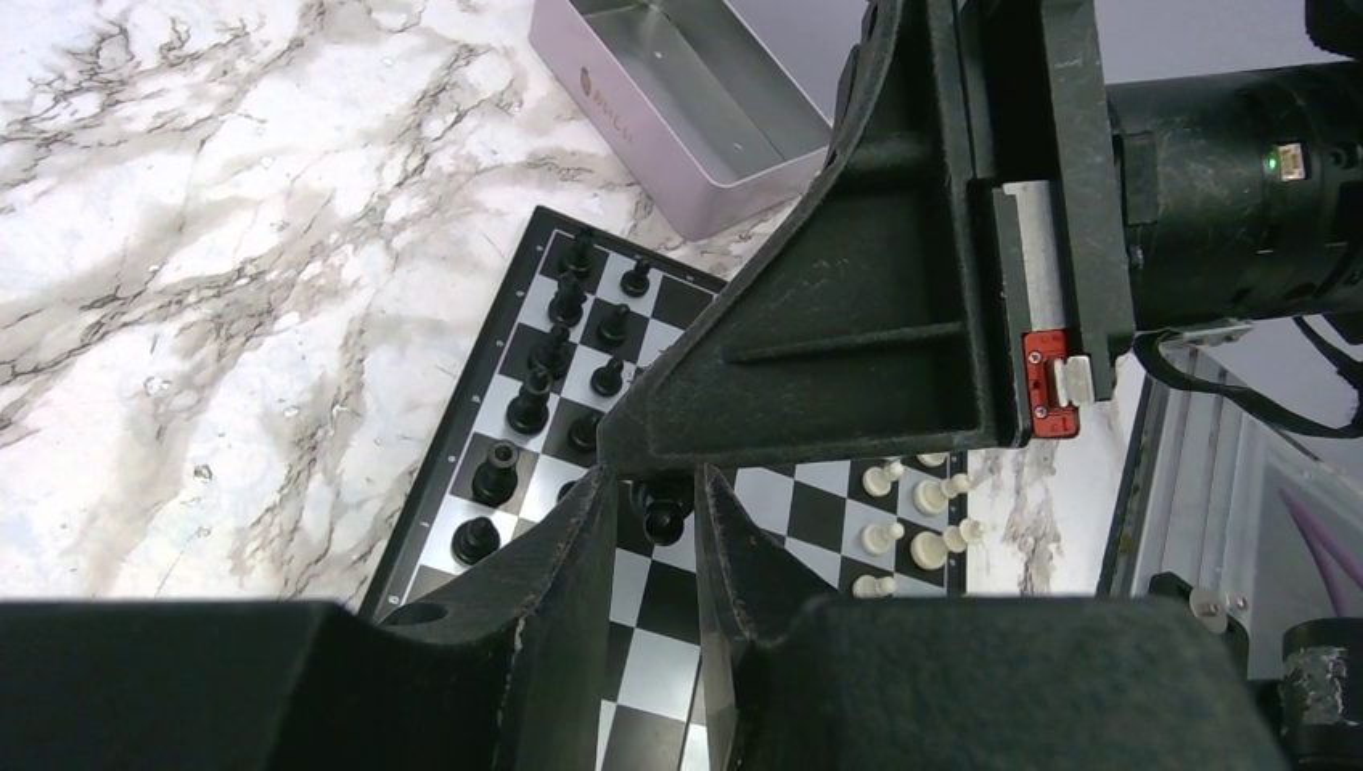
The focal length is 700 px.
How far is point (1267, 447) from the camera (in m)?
0.543
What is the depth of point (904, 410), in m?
0.150
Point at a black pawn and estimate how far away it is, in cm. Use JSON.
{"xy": [494, 474], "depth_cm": 30.1}
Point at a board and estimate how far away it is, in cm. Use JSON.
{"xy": [807, 501], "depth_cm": 36.2}
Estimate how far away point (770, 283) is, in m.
0.151
